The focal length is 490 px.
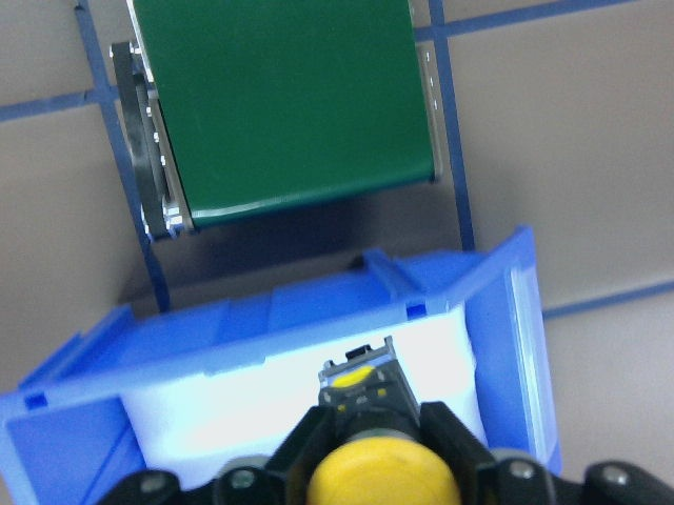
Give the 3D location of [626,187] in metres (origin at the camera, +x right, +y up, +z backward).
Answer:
(0.223, 0.049, -0.382)

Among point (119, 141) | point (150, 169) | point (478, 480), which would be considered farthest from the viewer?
point (119, 141)

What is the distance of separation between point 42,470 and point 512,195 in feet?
1.145

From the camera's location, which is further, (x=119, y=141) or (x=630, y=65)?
(x=630, y=65)

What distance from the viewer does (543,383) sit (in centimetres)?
34.4

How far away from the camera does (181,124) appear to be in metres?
0.272

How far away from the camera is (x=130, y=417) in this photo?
0.357 metres

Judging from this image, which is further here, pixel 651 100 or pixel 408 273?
pixel 651 100

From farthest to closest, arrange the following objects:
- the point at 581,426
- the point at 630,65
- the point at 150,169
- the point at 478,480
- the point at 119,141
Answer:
the point at 581,426 > the point at 630,65 > the point at 119,141 > the point at 150,169 > the point at 478,480

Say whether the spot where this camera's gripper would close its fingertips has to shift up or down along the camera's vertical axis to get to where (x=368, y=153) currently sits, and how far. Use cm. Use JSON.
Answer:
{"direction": "up", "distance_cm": 11.7}

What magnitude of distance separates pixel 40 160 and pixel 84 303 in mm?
105

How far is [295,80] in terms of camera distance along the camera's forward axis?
0.274 metres

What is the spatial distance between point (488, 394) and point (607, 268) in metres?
0.142

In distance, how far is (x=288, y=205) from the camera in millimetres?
290

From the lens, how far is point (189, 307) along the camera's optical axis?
1.199 ft

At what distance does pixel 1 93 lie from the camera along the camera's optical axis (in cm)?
32.5

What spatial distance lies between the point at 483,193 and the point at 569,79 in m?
0.104

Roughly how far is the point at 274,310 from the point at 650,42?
0.340 m

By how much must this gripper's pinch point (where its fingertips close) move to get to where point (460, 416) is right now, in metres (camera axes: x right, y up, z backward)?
(0.082, -0.072, -0.225)

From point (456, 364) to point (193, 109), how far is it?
26.0 cm

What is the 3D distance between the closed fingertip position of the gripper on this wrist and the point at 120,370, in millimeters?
140

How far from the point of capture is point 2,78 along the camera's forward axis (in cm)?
32.3

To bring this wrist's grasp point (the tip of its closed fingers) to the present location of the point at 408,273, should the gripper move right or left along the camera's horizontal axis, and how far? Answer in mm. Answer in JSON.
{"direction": "right", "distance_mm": 29}

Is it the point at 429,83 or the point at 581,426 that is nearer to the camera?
the point at 429,83

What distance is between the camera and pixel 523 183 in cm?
37.3

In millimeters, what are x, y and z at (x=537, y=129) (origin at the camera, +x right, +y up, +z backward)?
(146, 90, -366)

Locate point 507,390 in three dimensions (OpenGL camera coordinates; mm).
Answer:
(117, -101, -348)
